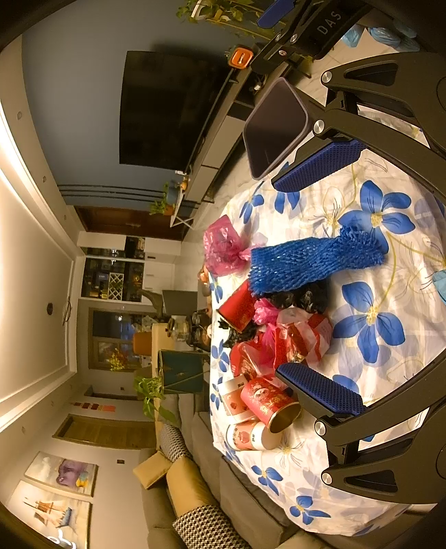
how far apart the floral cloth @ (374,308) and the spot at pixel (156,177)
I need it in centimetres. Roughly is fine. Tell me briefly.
About 298 centimetres, straight-line.
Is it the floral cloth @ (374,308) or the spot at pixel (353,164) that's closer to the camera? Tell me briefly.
the floral cloth @ (374,308)
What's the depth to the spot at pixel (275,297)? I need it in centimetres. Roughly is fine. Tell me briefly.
Somewhere near 26 centimetres.
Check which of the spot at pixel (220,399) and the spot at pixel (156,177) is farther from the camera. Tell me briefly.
The farther one is the spot at pixel (156,177).
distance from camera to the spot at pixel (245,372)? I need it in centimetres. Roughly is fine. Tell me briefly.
About 34 centimetres from the camera.
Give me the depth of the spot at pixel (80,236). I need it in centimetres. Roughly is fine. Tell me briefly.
Somewhere near 392 centimetres.
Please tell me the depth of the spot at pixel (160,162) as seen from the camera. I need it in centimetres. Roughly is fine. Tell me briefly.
Somewhere near 210 centimetres.
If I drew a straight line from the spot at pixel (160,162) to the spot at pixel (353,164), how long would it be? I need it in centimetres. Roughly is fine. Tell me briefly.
Roughly 238 centimetres.
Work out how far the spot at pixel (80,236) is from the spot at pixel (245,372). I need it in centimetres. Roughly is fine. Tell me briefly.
It's about 491 centimetres.
